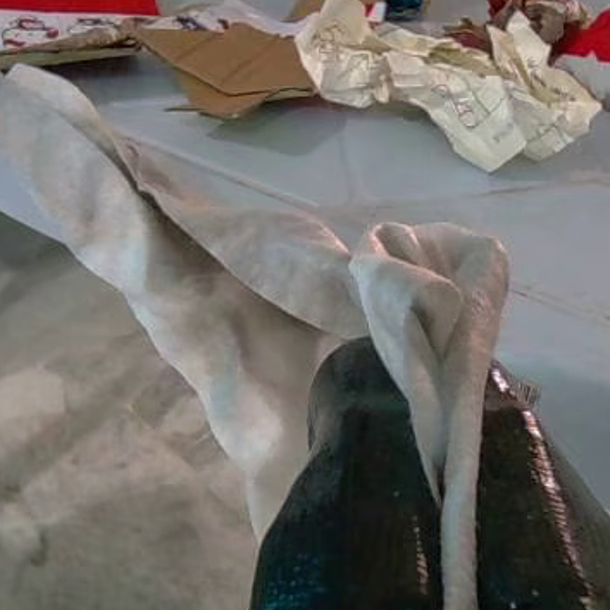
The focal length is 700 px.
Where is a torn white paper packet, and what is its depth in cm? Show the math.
Position in the image: (497, 111)
Endpoints: (321, 12), (587, 130)
Size in the image = sqrt((587 - 321)**2 + (130 - 12)**2) = 291 px
True size ~ 12.3 cm
Depth = focal length * true size / size in the image = 700 * 12.3 / 291 = 29.6 cm
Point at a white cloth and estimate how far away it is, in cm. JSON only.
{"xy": [245, 297], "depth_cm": 12.8}
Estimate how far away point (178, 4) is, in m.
0.46
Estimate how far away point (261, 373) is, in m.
0.13
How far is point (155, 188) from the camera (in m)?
0.13
